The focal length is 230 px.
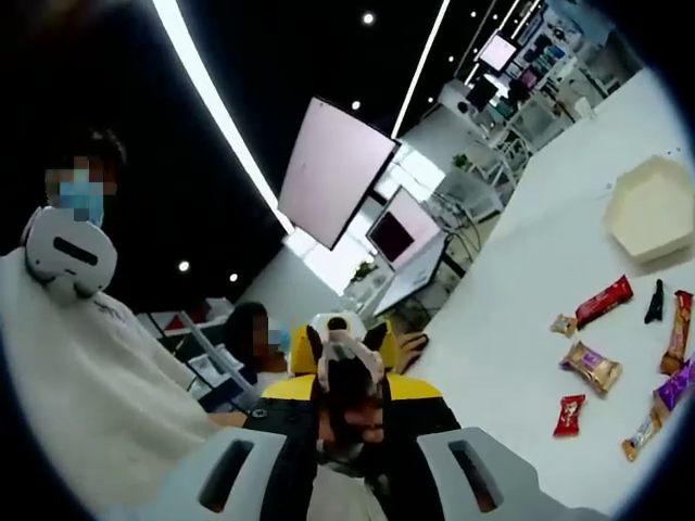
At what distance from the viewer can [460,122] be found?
4188mm

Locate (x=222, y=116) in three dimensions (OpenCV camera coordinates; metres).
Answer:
(-0.997, -1.172, 1.264)

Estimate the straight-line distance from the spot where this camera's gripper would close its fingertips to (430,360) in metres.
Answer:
0.414

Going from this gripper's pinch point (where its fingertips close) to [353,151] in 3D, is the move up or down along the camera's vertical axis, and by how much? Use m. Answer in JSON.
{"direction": "up", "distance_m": 0.449}

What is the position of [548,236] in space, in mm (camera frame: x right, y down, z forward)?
(428, -72, 359)

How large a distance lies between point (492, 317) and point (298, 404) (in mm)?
430

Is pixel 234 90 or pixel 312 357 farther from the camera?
pixel 234 90

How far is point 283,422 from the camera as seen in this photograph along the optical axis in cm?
6.6

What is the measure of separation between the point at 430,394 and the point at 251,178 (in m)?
2.648

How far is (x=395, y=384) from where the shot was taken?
0.091m

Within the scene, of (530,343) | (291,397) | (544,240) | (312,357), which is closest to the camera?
(291,397)

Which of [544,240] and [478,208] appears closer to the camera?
[544,240]

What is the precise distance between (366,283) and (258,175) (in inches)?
67.67

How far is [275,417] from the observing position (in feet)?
0.224

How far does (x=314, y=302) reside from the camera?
4256 mm

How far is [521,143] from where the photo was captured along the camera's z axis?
1.700 metres

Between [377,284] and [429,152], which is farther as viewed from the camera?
[429,152]

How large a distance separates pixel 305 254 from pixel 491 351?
429.0 cm

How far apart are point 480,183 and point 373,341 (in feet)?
6.899

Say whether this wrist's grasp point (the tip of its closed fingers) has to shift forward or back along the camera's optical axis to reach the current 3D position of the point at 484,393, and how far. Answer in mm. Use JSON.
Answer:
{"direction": "forward", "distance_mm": 131}

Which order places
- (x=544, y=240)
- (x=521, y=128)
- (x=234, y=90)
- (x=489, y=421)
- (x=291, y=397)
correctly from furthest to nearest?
(x=234, y=90) > (x=521, y=128) > (x=544, y=240) > (x=489, y=421) > (x=291, y=397)

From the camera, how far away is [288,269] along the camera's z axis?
173.34 inches

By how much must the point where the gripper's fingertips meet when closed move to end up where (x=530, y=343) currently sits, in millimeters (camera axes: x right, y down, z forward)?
(249, 53, 120)

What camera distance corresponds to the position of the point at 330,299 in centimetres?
426.0

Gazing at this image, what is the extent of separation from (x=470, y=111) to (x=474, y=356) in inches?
170.47

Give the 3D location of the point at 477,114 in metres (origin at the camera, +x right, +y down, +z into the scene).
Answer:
(2.157, -2.667, 2.853)

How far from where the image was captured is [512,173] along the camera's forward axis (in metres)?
1.520
